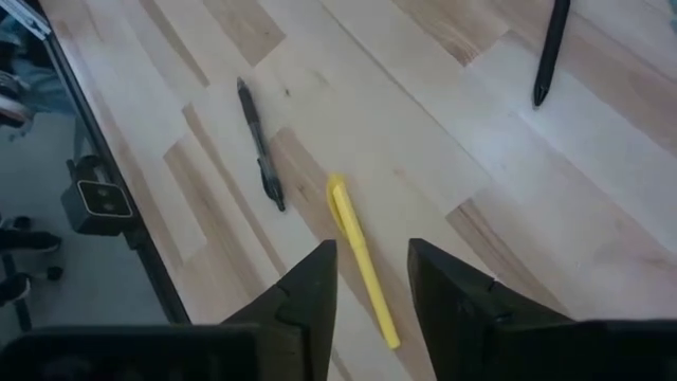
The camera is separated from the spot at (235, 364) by 1.4 inches.
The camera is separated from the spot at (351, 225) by 10.5 inches.
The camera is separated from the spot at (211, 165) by 13.1 inches.
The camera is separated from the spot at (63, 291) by 54.6 inches.
